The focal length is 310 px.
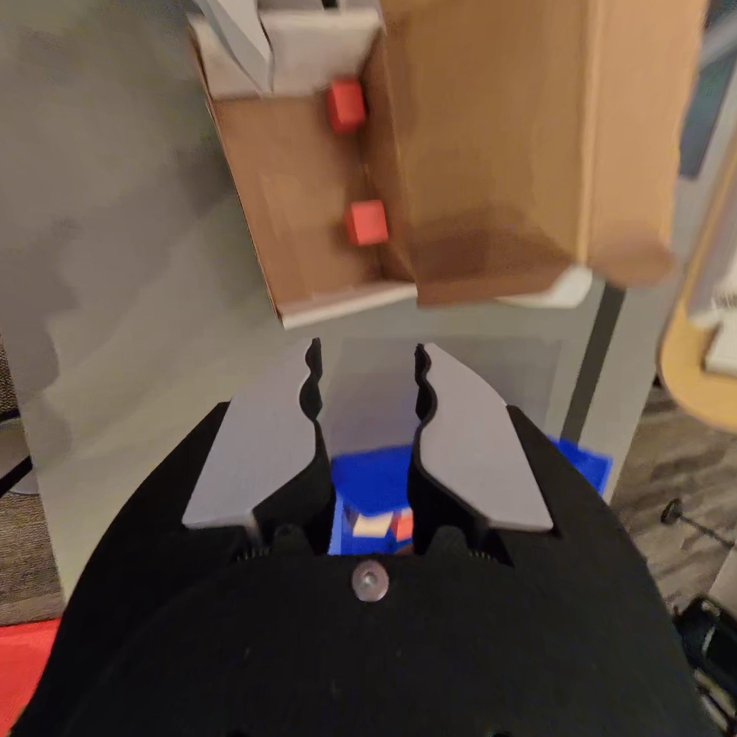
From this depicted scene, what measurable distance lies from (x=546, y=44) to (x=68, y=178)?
274 mm

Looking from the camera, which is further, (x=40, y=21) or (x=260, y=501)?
(x=40, y=21)

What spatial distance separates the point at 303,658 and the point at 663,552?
3897mm

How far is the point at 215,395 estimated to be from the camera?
257mm

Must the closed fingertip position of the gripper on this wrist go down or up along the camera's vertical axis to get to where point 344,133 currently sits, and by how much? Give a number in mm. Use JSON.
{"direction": "up", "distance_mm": 169}

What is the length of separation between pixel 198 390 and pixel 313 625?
245 millimetres

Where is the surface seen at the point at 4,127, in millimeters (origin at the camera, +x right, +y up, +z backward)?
(-204, 135, -174)

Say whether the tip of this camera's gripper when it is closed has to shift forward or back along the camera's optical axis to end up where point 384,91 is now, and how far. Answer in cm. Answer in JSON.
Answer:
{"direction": "forward", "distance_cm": 5.1}

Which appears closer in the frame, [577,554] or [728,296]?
[577,554]

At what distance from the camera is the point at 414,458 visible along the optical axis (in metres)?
0.07

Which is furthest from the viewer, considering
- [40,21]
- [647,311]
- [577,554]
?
[647,311]

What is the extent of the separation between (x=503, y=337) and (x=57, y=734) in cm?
38.1

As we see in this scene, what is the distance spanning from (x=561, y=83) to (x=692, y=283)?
146mm

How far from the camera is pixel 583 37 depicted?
143mm

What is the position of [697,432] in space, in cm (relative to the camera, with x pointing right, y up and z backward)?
(232.3, -45.4, -218.5)

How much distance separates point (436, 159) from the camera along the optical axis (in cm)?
19.3

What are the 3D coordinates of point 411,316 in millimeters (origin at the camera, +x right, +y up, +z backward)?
(42, 52, -304)

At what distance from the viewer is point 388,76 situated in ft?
0.61

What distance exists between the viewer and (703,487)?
8.280 ft

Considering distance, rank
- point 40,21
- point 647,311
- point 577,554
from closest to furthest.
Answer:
point 577,554, point 40,21, point 647,311

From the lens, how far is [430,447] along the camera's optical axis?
78 mm

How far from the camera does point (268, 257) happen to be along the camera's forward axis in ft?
0.79

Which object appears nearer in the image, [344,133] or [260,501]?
[260,501]

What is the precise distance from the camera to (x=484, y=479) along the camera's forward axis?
0.07 metres

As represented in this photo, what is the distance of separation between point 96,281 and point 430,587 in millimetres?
266

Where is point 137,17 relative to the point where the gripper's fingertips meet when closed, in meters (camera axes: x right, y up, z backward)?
(-0.135, 0.194, -0.037)

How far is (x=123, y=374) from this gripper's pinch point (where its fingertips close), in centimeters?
20.1
